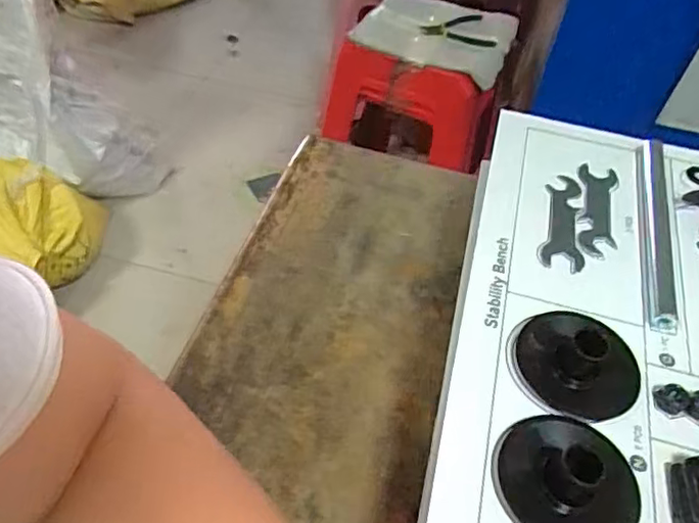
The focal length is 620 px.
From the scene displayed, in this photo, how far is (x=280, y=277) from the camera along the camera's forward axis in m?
0.486

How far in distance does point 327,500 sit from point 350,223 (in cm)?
23.8

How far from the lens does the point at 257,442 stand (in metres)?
0.395

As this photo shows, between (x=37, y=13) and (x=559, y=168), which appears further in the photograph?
(x=37, y=13)

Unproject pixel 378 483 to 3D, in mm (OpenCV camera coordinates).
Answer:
(18, 138, 382)

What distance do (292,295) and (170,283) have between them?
990 mm

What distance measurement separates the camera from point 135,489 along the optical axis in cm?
24.0

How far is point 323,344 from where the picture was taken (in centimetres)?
44.4

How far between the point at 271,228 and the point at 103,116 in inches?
41.65

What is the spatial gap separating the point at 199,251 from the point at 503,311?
1.138 metres

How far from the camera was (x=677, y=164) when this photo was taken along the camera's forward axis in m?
0.476

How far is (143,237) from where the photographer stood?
143.2 centimetres

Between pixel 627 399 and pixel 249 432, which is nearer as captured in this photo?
pixel 627 399

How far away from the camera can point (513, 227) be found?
0.427 metres

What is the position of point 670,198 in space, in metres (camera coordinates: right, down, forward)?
(0.236, -0.046, 0.453)

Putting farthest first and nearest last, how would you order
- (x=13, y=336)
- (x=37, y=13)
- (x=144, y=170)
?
(x=144, y=170), (x=37, y=13), (x=13, y=336)

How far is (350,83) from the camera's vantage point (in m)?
1.199

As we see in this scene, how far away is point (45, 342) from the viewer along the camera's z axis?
23.1 centimetres

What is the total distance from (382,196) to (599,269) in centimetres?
21.0

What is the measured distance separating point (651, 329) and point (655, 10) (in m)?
1.016

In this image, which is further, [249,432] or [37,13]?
[37,13]

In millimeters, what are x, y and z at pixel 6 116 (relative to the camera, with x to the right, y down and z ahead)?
(-700, -295, 1257)

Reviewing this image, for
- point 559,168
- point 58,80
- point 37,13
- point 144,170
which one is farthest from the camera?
point 144,170
